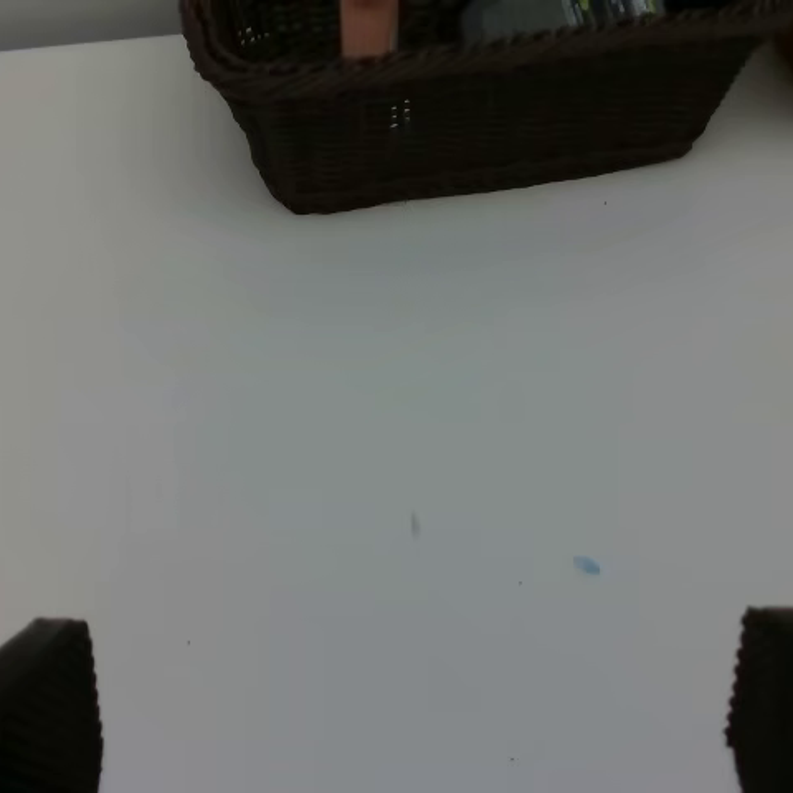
Q: How far across, left or right, is the dark basket near <491, 124> from the jaws?
(a) 5 centimetres to the right
(b) 5 centimetres to the left
A: (a) 5 centimetres to the right
Q: If the gripper moves 18 centimetres in the direction it points, is it still short of the dark basket near <491, 124>, or not?
(a) No
(b) Yes
A: (b) Yes
